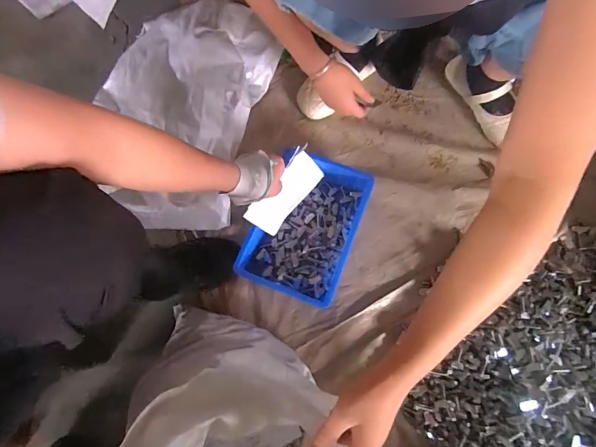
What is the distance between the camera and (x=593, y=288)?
0.62 meters

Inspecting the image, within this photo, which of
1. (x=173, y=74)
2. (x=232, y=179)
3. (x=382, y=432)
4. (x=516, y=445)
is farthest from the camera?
(x=173, y=74)

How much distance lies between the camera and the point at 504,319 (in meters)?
0.59

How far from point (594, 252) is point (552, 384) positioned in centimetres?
26.3

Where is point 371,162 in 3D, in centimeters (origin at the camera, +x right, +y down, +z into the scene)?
(14.9, -12.4, 71.7)

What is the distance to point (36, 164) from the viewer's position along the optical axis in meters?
0.28

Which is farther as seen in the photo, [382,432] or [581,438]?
[581,438]

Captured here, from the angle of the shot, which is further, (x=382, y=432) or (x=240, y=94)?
(x=240, y=94)

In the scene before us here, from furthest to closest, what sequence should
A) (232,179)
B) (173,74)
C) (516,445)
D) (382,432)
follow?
(173,74) > (516,445) > (232,179) > (382,432)

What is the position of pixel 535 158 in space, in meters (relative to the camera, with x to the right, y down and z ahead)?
(0.203, -0.055, 0.299)

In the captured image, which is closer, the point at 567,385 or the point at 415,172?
the point at 567,385

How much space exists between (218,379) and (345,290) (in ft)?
1.00

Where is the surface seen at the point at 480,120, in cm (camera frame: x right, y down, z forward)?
(37.1, -21.0, 71.5)

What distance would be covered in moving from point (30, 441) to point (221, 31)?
770 mm

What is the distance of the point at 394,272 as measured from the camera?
0.66 metres

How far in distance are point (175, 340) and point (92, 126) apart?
37.0 centimetres

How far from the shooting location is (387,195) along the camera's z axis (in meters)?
0.70

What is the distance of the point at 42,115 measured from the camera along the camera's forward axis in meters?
0.27

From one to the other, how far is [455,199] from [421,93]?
253 millimetres

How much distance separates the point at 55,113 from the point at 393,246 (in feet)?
1.82

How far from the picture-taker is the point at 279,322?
64.9 centimetres

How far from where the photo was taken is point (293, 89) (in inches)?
30.89

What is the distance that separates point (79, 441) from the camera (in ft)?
1.92
